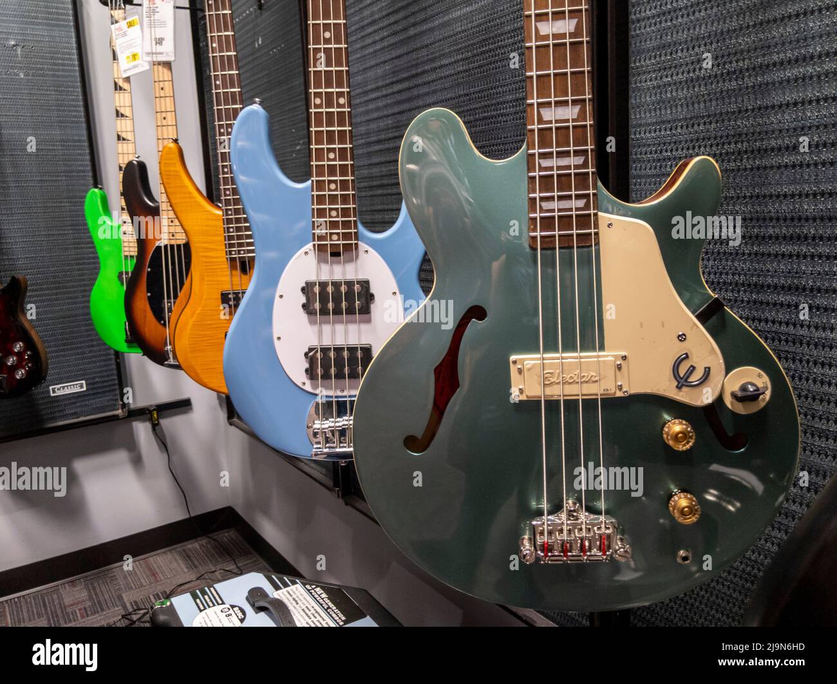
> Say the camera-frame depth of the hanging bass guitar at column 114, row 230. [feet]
roughly 6.7ft
